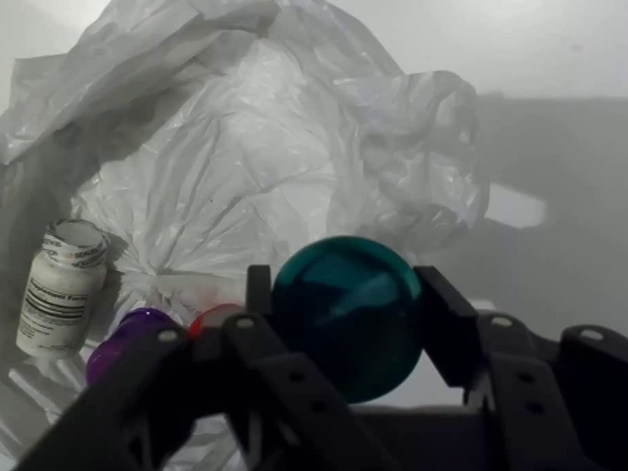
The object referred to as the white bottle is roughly 9 cm long.
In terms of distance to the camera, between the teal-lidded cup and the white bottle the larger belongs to the white bottle.
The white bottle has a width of 4 cm.
